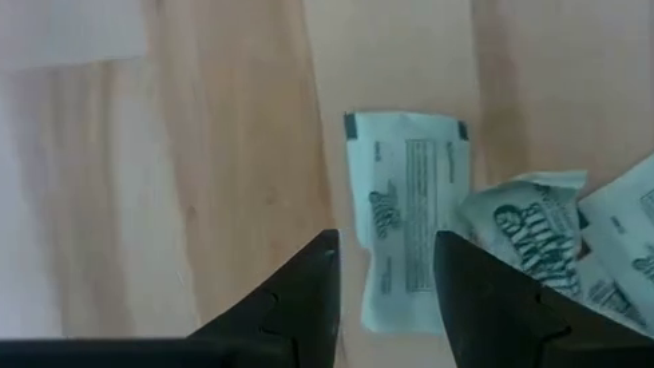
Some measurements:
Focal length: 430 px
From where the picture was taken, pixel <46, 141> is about 12.6 centimeters away.
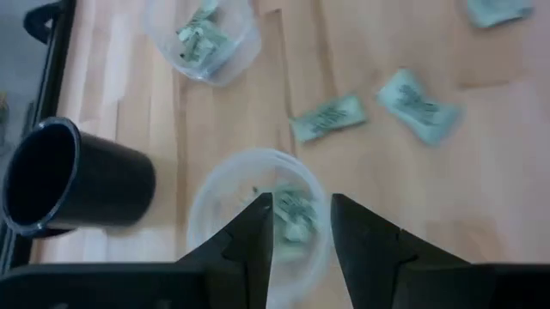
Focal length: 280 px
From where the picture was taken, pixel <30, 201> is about 25.6 centimeters away.
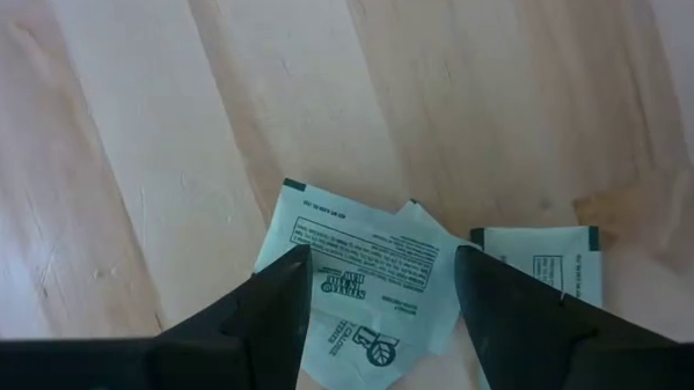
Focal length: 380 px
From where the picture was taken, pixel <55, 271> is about 13.0 centimeters away.
